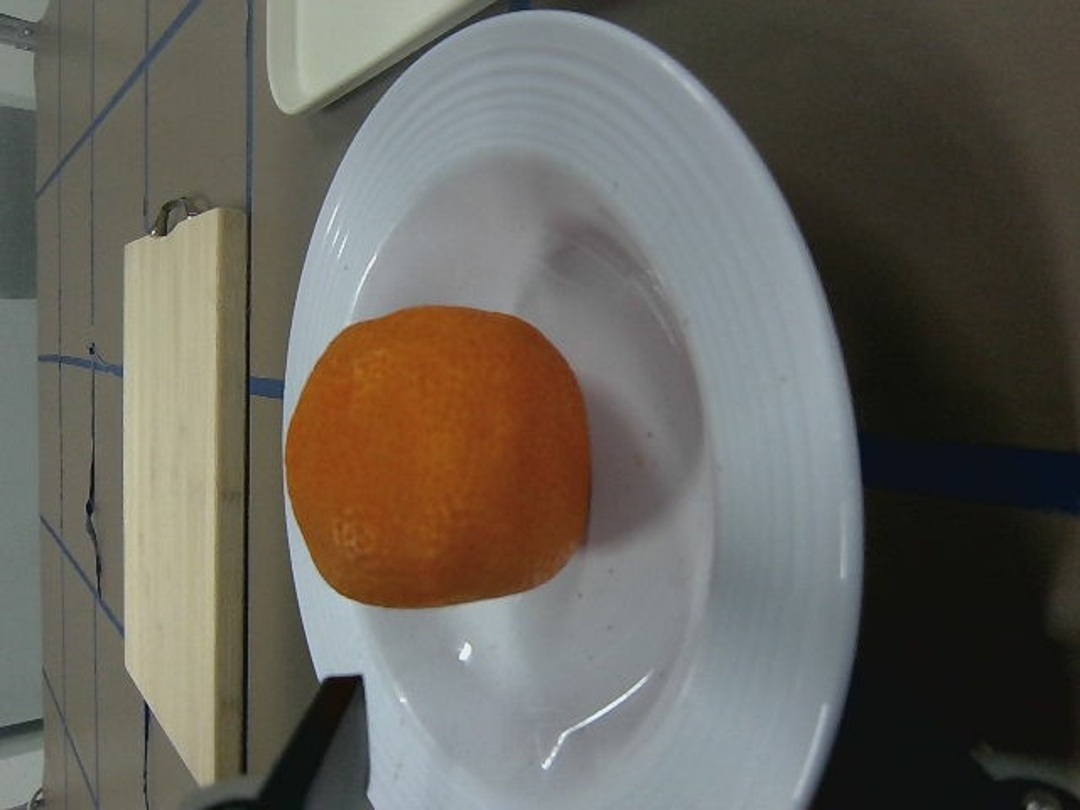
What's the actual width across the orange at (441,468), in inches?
The orange at (441,468): about 2.7 in.
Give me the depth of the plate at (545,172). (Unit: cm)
Estimated at 17.9 cm.
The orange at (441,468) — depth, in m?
The camera is 0.156 m from the orange at (441,468).
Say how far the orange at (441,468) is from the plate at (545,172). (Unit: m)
Around 0.073 m, point to point.
